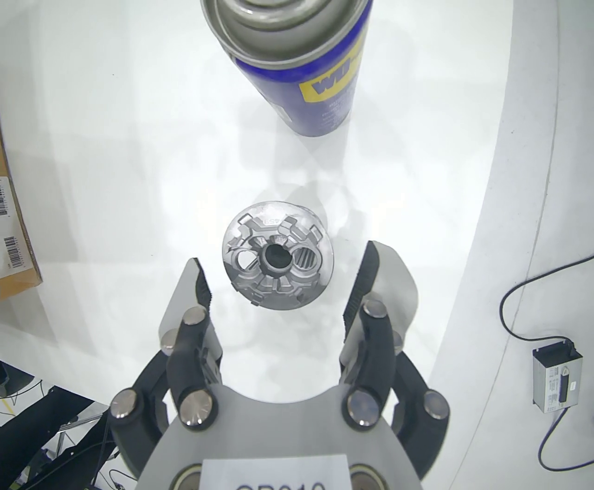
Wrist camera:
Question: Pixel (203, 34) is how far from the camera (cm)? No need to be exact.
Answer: 14 centimeters

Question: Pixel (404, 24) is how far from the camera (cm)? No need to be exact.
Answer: 11 centimeters

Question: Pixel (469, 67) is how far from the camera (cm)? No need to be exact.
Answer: 11 centimeters

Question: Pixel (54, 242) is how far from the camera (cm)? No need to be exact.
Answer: 22 centimeters

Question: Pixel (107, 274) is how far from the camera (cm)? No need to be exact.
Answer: 22 centimeters

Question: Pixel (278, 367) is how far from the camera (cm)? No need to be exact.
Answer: 21 centimeters

